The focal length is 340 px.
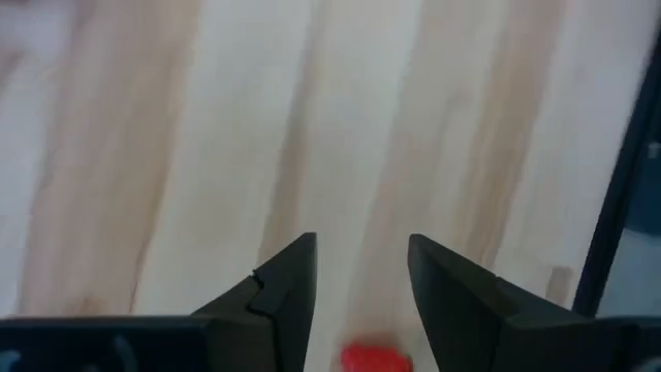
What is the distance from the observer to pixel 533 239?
19.2 centimetres

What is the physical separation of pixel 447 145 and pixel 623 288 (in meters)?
0.163

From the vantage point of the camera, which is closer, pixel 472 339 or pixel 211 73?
pixel 472 339

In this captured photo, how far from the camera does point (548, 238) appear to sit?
0.641 feet

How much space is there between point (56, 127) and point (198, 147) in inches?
2.02

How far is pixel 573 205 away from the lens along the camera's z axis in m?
0.198

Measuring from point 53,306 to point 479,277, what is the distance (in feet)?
0.513

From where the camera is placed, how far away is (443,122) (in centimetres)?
16.9

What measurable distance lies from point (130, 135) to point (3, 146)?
4.2cm

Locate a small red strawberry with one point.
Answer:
(374, 359)

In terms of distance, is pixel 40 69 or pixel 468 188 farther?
pixel 468 188

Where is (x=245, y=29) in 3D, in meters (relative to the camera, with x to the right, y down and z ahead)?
(-0.037, -0.068, 0.140)

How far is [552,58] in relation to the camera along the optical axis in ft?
0.602

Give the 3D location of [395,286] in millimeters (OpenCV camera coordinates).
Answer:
(31, 49, 171)

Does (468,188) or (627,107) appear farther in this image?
(627,107)

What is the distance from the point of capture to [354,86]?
0.509ft

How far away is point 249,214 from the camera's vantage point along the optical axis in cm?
14.8

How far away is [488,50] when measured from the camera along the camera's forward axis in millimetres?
172
